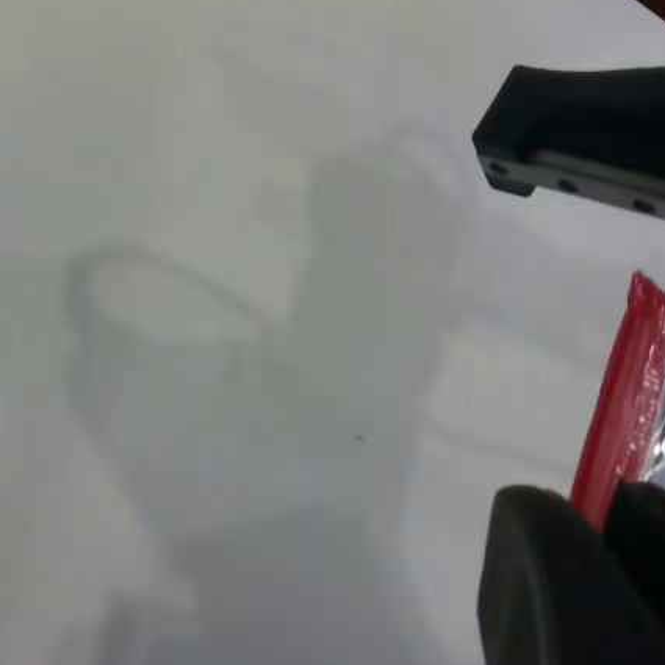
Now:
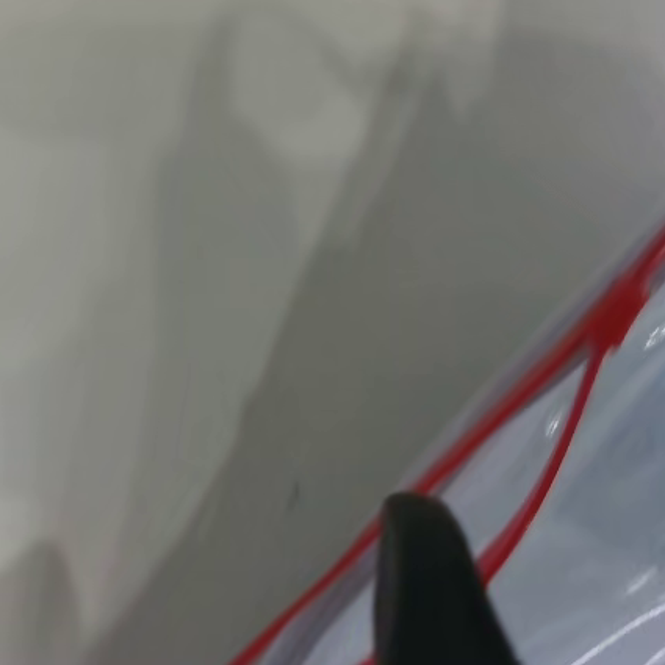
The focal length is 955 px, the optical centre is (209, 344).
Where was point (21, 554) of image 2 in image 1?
out of view
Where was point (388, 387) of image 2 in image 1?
out of view
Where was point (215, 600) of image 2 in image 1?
out of view
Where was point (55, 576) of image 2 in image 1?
out of view
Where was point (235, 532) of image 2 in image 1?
out of view
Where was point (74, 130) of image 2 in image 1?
out of view
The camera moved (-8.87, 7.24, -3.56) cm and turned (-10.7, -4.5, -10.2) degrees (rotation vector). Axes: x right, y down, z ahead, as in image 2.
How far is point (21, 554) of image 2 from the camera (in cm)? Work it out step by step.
In image 1: out of view, so can't triangulate
Depth ≈ 21.3 cm
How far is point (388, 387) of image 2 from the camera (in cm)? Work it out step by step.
In image 1: out of view, so can't triangulate
Depth ≈ 26.4 cm
